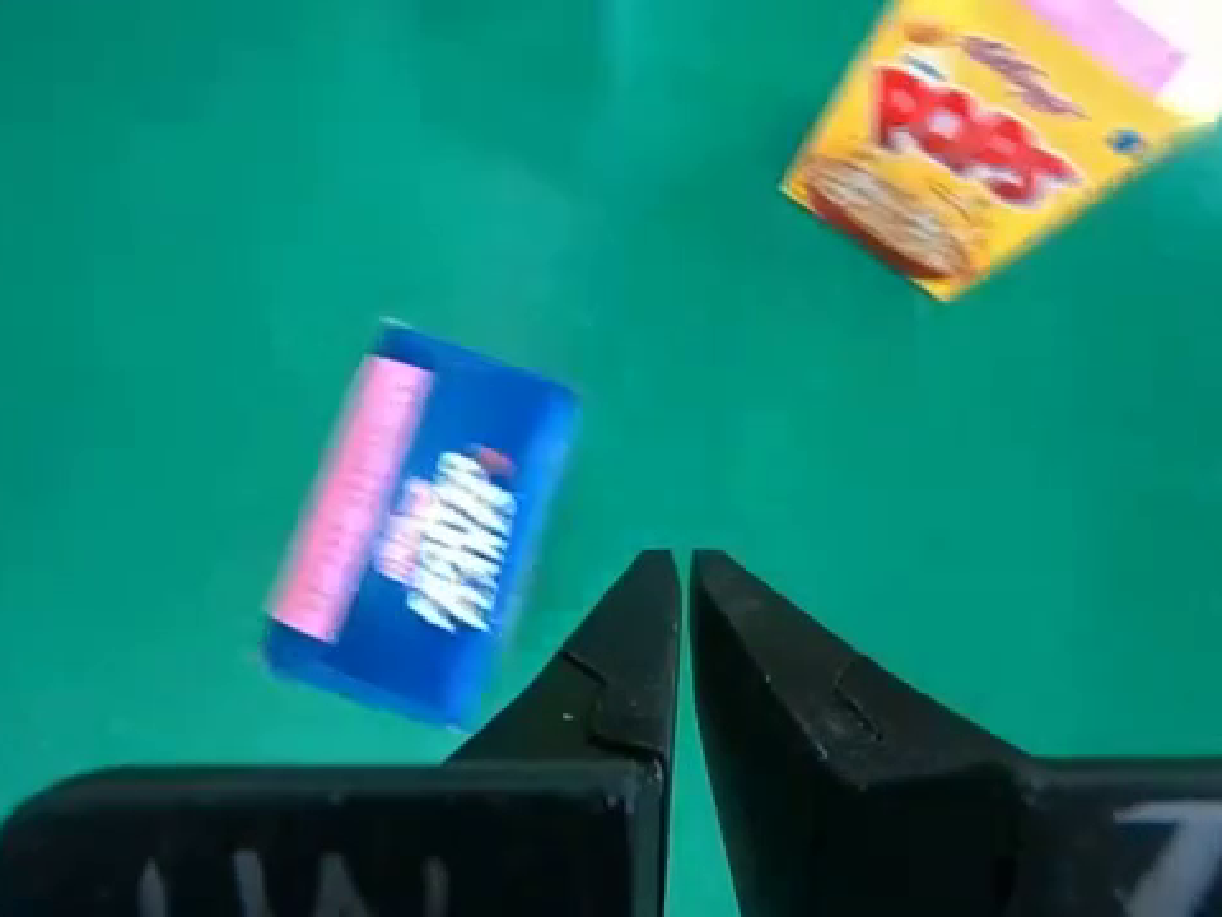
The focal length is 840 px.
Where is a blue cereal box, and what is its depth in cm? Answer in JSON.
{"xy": [411, 551], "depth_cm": 15.6}
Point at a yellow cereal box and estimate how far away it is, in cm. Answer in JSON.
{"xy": [1011, 100], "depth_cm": 21.0}
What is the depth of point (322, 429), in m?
0.280
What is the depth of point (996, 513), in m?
0.293
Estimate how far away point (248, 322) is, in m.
0.283
